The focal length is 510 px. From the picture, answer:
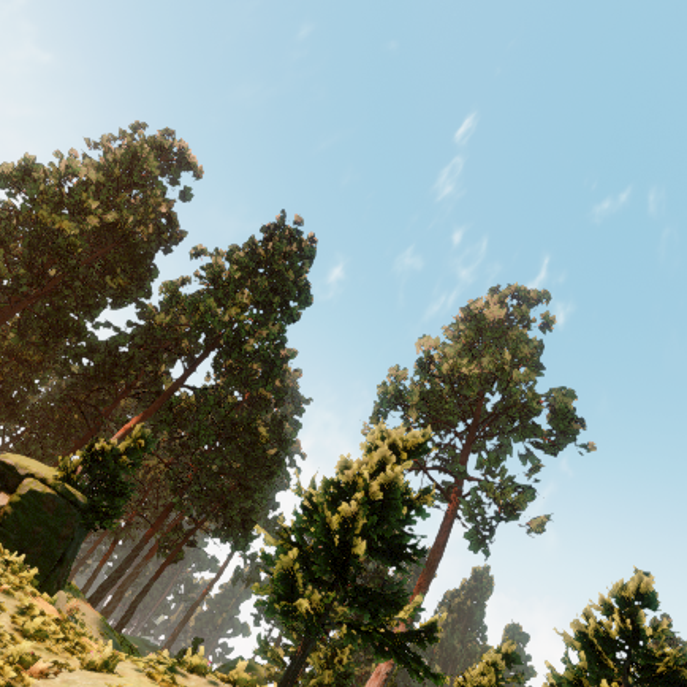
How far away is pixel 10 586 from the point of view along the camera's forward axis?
958 cm

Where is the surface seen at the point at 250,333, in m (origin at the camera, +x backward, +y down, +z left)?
(-35.57, -0.51, 6.54)

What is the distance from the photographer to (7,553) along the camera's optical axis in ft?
36.6

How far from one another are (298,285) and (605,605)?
30635 millimetres

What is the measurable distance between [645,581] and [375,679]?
3467 cm

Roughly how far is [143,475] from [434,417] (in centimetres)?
3359

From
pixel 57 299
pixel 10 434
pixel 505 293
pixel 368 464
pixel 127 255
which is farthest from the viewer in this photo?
pixel 505 293

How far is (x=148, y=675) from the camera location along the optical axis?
8.25m

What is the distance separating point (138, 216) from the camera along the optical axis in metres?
42.9

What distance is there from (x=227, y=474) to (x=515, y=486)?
2635cm

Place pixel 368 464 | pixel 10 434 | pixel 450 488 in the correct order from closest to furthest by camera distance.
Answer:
pixel 368 464 < pixel 10 434 < pixel 450 488

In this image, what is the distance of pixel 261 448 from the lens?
137 feet

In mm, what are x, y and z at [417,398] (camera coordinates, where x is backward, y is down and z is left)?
(-55588, 6319, -8002)

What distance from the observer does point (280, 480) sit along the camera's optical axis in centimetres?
7514

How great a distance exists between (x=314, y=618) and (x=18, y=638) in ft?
21.7

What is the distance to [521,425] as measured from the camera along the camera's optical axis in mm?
50678

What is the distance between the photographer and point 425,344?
165ft

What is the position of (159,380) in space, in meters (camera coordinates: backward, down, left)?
(-41.19, 3.28, 15.30)

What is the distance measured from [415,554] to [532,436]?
3684 centimetres

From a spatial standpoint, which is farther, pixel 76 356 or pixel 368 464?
pixel 76 356

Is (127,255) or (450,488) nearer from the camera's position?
(127,255)

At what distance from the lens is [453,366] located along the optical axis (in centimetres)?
5070
